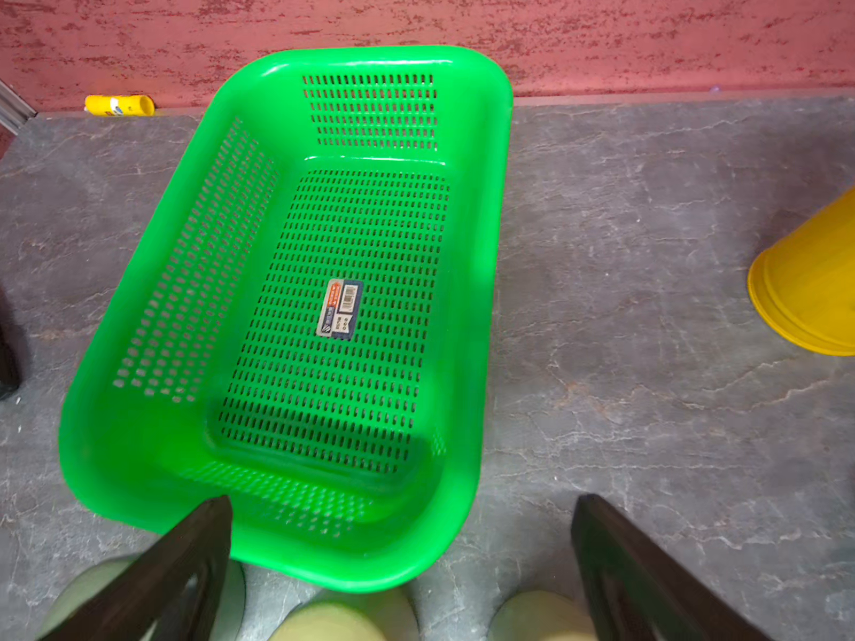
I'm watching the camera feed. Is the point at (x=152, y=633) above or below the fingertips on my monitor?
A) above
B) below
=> B)
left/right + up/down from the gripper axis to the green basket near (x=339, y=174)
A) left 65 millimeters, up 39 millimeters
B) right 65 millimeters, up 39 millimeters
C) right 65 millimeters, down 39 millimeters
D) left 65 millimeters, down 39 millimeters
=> A)
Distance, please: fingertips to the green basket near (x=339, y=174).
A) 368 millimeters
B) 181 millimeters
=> A)
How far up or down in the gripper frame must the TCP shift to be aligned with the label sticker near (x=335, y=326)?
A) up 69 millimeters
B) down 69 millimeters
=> B)
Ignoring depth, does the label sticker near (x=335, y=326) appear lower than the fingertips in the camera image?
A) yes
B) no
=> B)
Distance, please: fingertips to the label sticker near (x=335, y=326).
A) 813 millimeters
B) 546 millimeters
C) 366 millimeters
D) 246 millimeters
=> D)
